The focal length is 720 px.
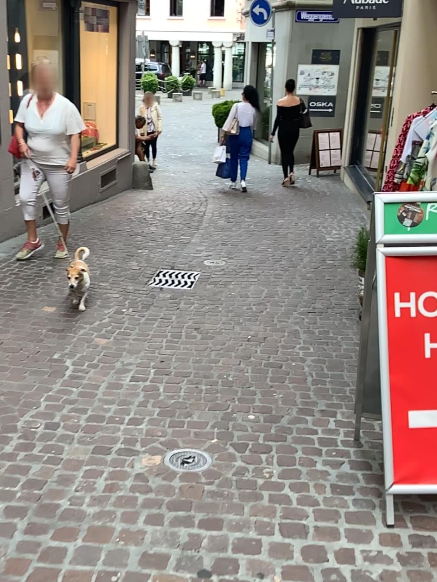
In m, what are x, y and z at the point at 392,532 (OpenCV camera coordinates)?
(0.61, 0.85, 2.56)

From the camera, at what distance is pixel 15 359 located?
4.08 metres

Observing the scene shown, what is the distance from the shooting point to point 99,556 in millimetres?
2407

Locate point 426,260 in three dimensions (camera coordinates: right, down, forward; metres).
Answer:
(0.76, -0.11, 2.70)

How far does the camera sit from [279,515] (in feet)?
8.76

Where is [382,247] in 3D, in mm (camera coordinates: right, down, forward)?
(601, -160, 2690)

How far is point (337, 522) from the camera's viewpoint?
2627 millimetres

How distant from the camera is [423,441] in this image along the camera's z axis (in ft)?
8.79

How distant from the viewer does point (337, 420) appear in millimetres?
3485

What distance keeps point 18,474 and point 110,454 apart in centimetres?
40

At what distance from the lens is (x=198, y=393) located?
3777 millimetres

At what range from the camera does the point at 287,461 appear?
308 centimetres

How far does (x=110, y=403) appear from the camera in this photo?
3.61 m
